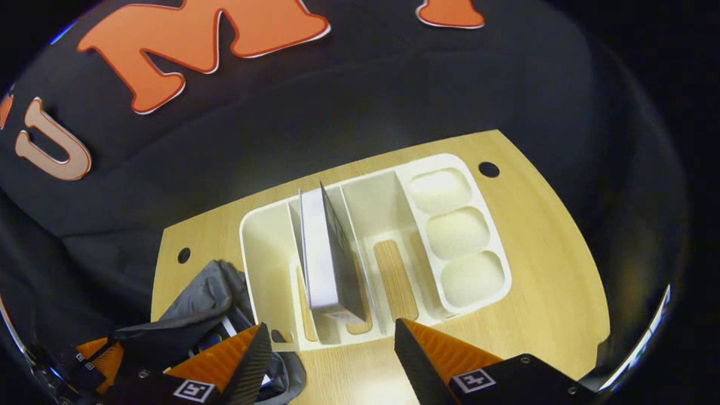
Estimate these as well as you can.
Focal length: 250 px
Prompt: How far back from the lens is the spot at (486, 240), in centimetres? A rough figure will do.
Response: It's about 28 centimetres away.

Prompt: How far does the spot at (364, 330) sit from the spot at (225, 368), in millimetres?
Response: 343 millimetres

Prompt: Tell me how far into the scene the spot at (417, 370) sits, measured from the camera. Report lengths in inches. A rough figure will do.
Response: Maybe 4 inches.

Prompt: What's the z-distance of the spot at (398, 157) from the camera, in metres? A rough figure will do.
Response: Approximately 0.62 metres.

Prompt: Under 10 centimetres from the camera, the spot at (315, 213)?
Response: no

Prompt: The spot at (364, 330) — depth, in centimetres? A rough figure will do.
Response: Roughly 36 centimetres from the viewpoint.

